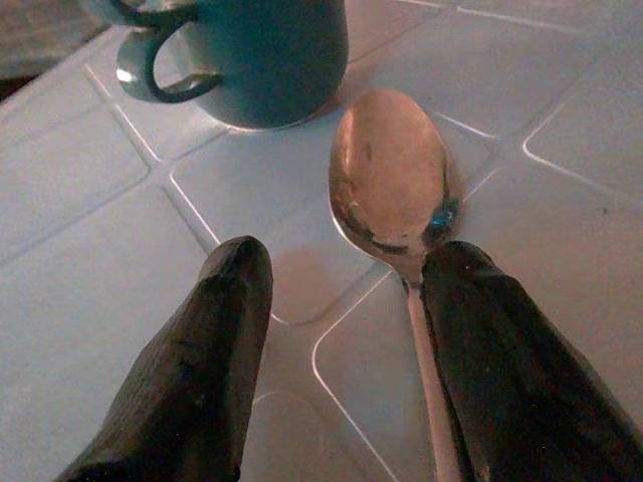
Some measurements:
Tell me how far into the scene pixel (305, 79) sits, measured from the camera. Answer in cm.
17

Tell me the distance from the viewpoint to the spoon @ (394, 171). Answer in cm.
13

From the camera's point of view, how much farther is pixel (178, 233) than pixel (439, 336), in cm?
5

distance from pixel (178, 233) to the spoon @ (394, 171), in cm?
8

